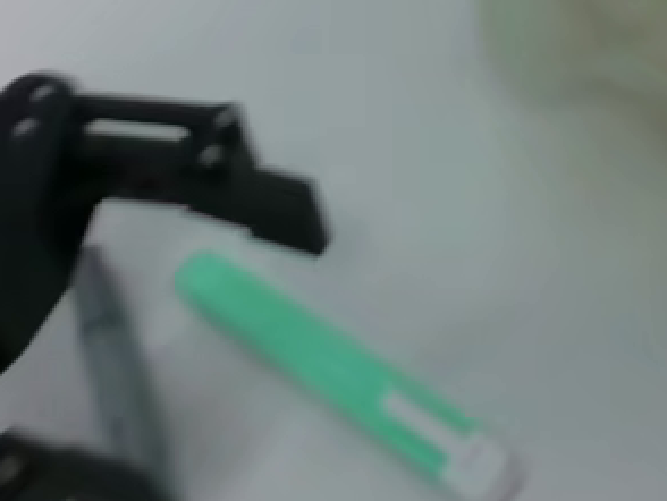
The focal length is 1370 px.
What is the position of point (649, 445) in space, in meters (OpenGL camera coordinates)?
(0.074, -0.046, -0.318)

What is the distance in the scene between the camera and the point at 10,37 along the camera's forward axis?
0.521 meters

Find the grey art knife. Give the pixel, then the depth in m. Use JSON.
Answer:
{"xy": [125, 404], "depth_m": 0.377}

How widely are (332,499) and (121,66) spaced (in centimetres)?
20.3

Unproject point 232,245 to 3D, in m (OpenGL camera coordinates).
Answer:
(-0.030, 0.001, -0.413)

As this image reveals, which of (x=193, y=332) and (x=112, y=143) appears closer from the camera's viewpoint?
(x=112, y=143)

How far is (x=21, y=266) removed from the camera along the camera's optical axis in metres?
0.281

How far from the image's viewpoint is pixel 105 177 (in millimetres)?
298

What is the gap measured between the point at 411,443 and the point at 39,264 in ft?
0.337

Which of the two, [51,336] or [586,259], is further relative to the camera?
[51,336]

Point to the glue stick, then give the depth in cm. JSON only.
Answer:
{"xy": [339, 377], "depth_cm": 35.4}

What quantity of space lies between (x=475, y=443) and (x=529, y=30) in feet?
0.485

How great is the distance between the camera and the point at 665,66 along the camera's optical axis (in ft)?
1.256

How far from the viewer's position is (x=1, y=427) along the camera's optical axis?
40.3 centimetres

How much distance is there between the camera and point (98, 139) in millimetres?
298

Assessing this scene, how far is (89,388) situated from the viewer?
0.398 meters

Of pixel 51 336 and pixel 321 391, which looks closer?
pixel 321 391

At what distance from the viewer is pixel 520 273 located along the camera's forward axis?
1.195ft

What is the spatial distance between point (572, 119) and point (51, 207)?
164 millimetres
